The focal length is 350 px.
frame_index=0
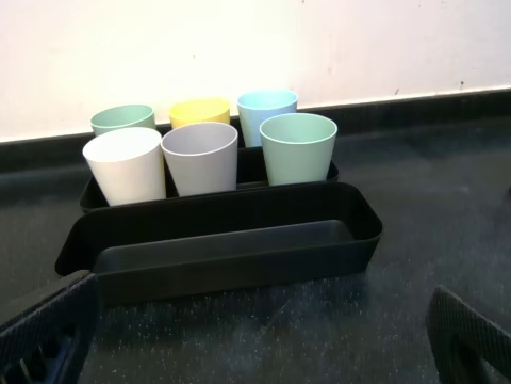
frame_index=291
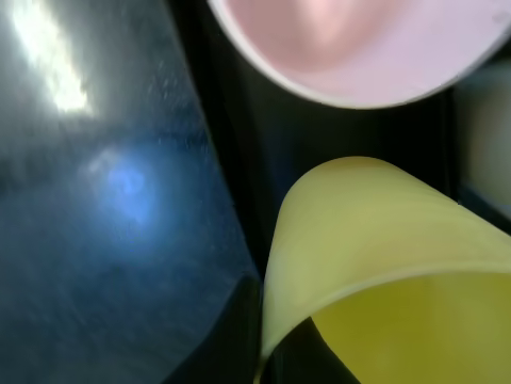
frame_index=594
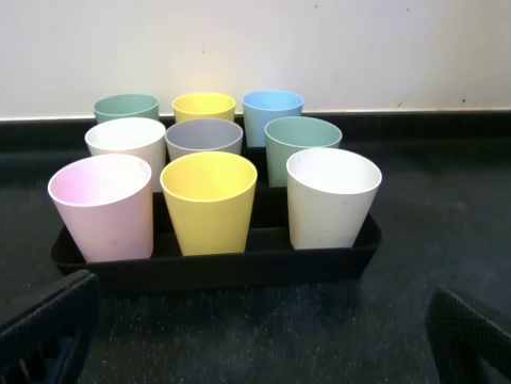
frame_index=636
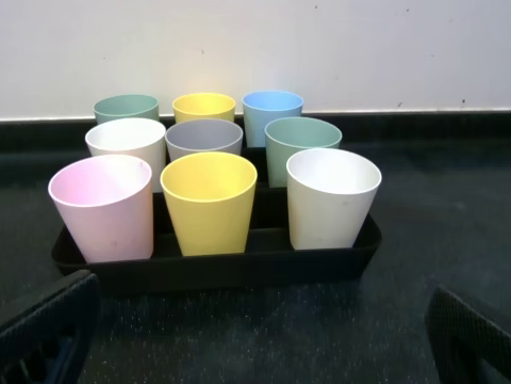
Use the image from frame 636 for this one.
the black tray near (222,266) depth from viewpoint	26 centimeters.
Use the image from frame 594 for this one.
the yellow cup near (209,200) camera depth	23 centimeters.
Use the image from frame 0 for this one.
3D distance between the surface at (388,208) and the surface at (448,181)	10 centimeters.
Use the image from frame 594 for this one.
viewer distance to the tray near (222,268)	27 centimeters.
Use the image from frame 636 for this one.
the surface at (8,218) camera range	35 centimeters.
